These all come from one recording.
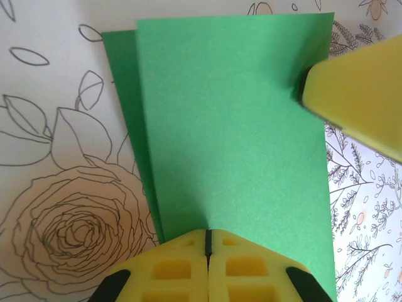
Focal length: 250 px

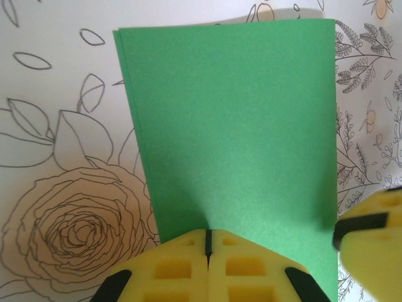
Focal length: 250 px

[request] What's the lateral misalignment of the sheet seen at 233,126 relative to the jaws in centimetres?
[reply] right by 0.9 centimetres
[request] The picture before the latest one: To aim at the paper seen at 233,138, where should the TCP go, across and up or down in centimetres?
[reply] right by 0.9 centimetres; up by 3.8 centimetres
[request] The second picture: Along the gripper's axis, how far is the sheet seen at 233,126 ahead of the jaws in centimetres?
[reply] around 1.8 centimetres
